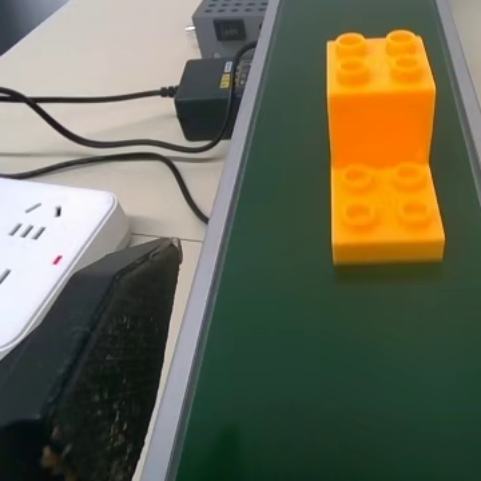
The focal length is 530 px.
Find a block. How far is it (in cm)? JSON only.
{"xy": [382, 150], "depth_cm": 15.4}
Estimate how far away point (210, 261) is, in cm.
15.2
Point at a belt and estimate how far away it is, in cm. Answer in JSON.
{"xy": [361, 417], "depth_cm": 11.5}
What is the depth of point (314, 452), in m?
0.110
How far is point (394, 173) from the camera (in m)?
0.153
